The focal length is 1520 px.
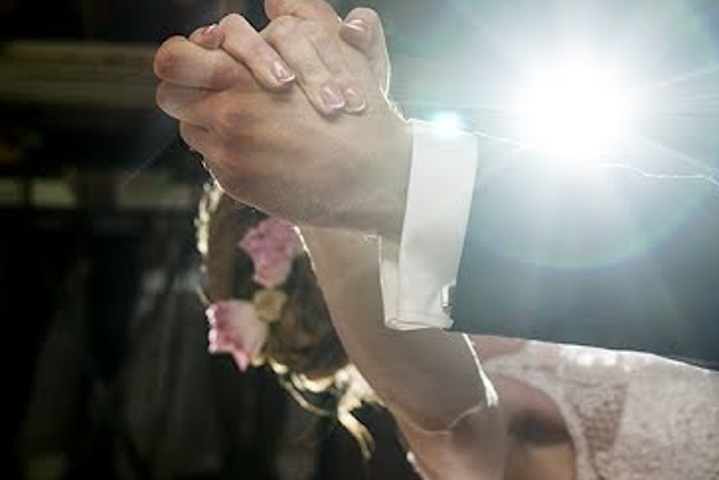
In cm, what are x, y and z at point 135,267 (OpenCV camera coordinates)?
(-70, 9, 490)

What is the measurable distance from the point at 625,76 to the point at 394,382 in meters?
6.31

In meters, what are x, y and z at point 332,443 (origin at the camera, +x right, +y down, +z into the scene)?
(-0.08, 0.62, 4.70)

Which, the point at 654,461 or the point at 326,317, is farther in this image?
the point at 326,317

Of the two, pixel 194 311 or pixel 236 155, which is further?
pixel 194 311

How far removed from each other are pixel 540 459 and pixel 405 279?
55cm

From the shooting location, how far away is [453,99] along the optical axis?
494cm

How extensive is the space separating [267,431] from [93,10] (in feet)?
5.92

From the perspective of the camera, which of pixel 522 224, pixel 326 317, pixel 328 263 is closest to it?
pixel 522 224

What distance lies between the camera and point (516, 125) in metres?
1.87

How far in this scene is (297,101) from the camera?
2.99 ft

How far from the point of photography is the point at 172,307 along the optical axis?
5.20m

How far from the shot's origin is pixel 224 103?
3.03 feet

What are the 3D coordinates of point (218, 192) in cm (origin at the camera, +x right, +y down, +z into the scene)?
(-19, -6, 205)

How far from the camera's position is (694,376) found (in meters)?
1.38

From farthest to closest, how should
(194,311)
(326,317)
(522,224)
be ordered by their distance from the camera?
1. (194,311)
2. (326,317)
3. (522,224)

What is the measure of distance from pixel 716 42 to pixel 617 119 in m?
2.49

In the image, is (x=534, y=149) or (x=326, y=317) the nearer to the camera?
(x=534, y=149)

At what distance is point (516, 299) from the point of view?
909mm

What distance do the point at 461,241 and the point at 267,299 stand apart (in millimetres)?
1045

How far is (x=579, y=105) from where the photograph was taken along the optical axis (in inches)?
182

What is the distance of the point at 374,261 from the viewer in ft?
3.83

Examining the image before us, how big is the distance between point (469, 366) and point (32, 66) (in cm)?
416
